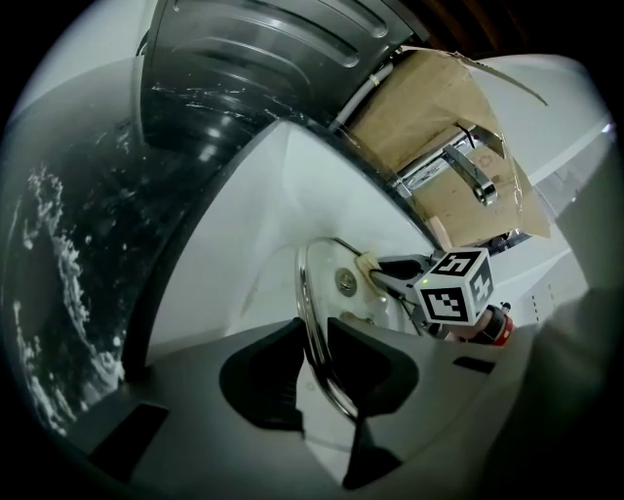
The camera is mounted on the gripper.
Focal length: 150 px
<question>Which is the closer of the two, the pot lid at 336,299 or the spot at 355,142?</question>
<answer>spot at 355,142</answer>
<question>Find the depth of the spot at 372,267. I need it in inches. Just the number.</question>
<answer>11.1</answer>
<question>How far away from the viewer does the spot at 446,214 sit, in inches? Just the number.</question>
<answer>12.7</answer>
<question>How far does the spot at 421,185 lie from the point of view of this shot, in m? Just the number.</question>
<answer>0.224</answer>
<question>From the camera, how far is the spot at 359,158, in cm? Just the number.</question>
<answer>16.5</answer>
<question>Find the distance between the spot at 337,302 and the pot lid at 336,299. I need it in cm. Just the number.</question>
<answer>0.5</answer>
